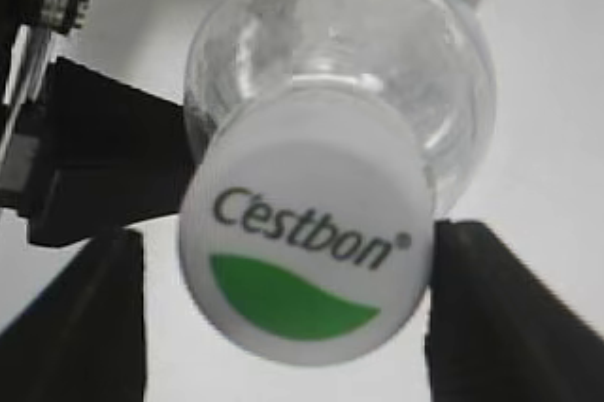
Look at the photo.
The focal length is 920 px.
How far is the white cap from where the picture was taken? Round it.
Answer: 5 inches.
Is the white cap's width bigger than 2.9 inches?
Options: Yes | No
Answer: No
